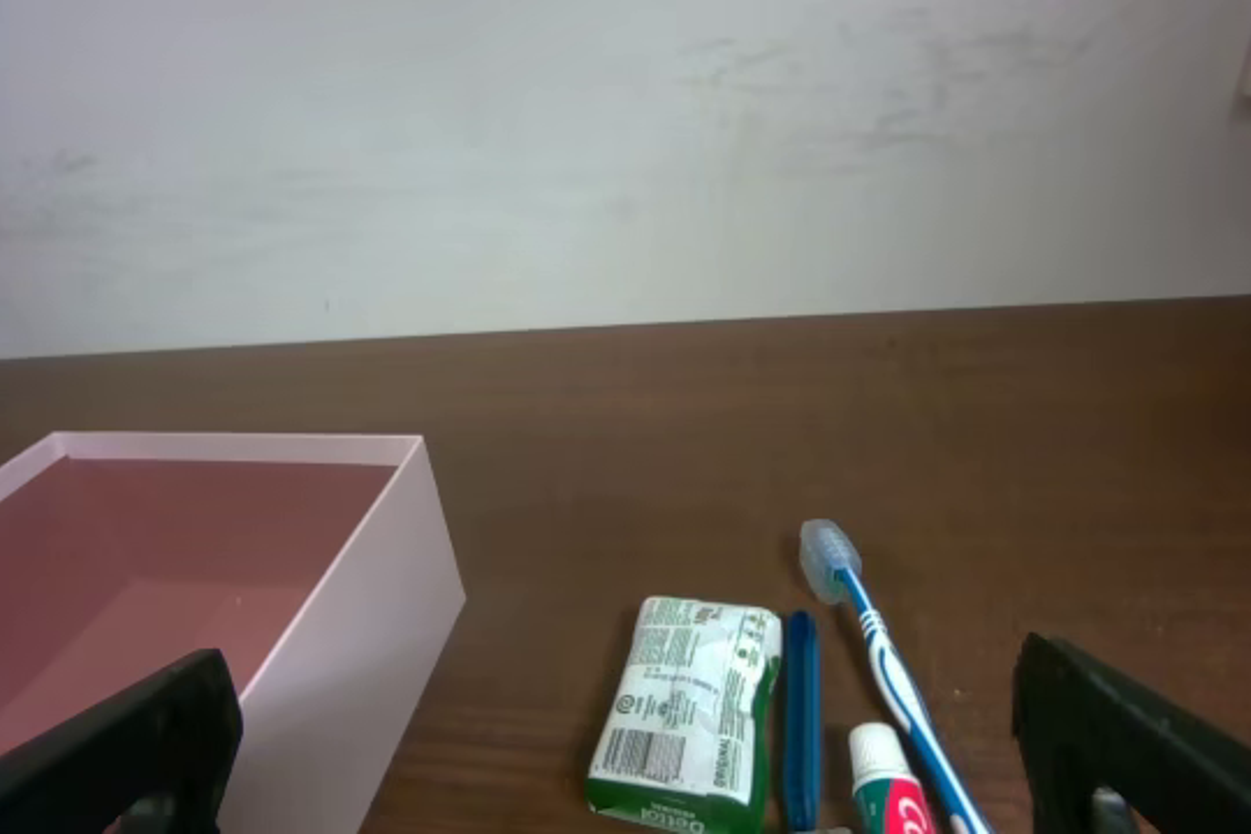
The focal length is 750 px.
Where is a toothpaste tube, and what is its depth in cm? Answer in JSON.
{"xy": [888, 788], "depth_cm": 22.9}
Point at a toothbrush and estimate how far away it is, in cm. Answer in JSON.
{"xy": [825, 554], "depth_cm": 32.8}
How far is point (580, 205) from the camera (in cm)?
58.6
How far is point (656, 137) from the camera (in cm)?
55.2
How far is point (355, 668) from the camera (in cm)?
26.0
